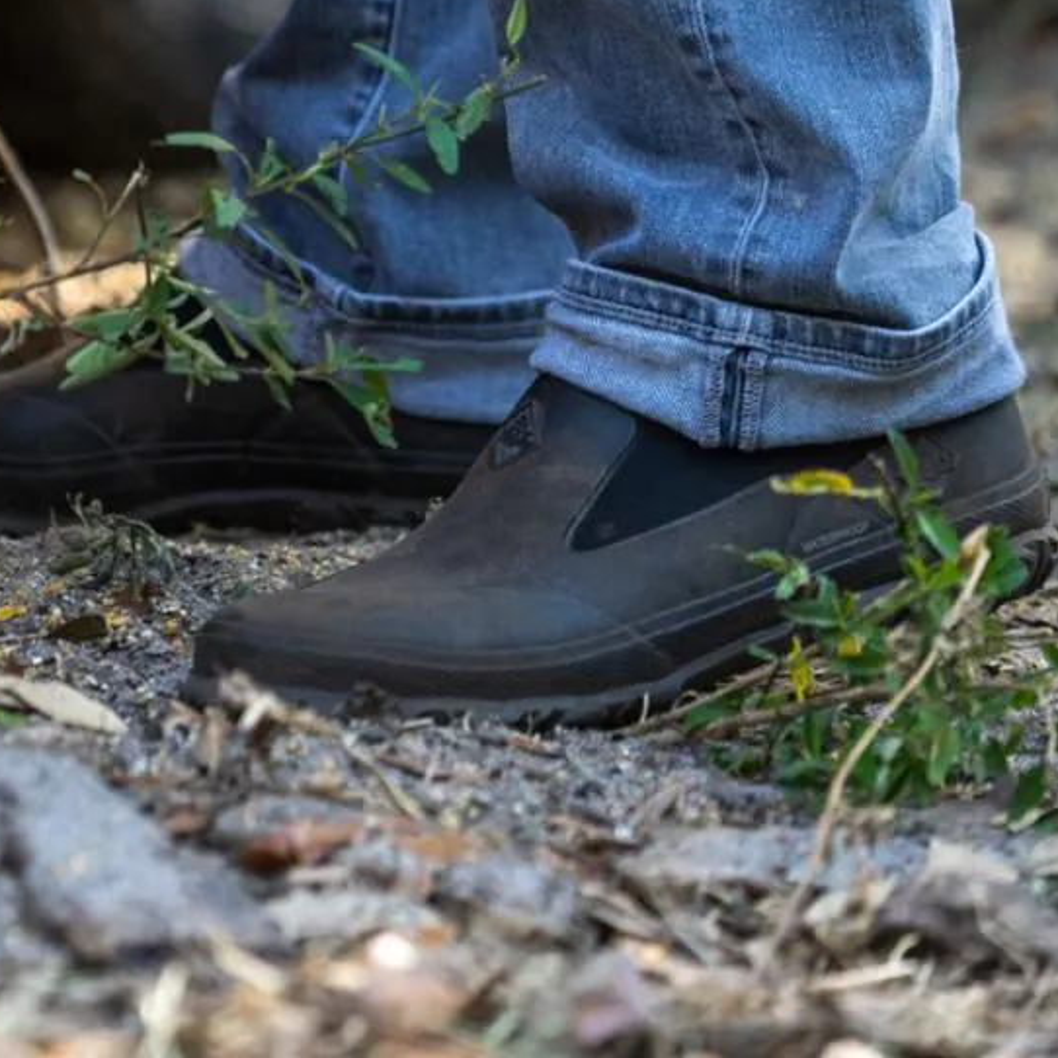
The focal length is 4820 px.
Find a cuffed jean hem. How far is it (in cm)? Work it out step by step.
Pixel: (773, 362)
Edge pixels: (539, 346), (1023, 377)
Size in the image = √((1023 − 539)² + (377 − 346)²) = 485 px
Actual size ≈ 16.2 cm
Distance = focal length × actual size / size in the image = 4820 × 16.2 / 485 = 161.0 cm
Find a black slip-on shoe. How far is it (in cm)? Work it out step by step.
Pixel: (608, 567)
Edge pixels: (192, 672), (1035, 461)
Size in the image = √((1035 − 192)² + (672 − 461)²) = 869 px
Actual size ≈ 28.9 cm
Distance = focal length × actual size / size in the image = 4820 × 28.9 / 869 = 160.3 cm
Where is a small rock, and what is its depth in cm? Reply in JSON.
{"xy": [94, 854], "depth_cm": 142.4}
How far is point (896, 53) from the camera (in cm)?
158.1
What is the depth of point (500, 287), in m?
1.833
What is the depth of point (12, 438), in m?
1.796
